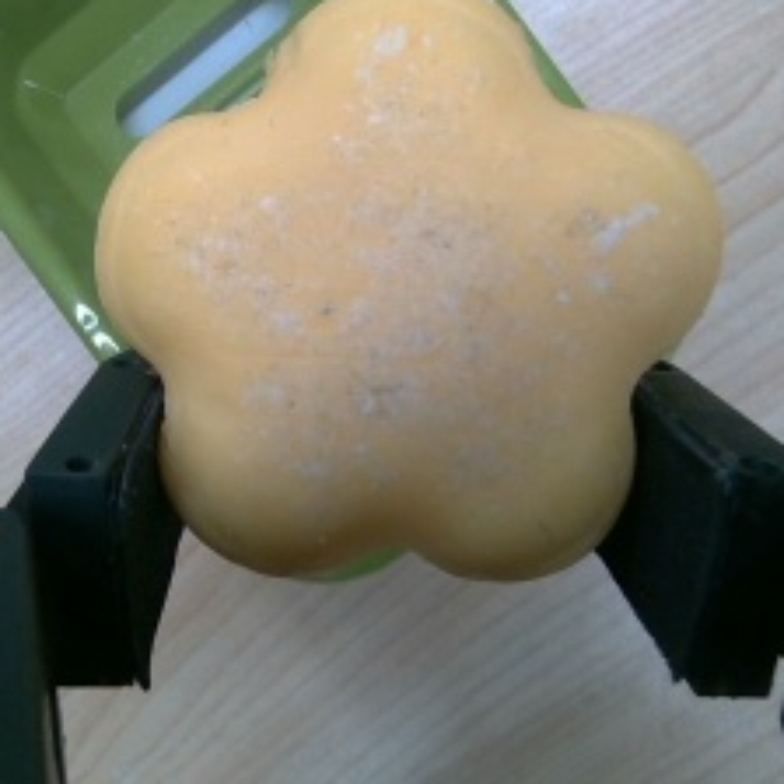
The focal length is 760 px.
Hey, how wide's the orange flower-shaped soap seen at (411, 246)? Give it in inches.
Approximately 2.4 inches
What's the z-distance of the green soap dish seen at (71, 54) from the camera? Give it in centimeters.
Approximately 14.9 centimeters
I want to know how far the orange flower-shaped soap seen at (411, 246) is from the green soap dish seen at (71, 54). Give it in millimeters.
Approximately 107 millimeters
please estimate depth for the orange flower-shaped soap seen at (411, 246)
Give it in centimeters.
Approximately 7.4 centimeters
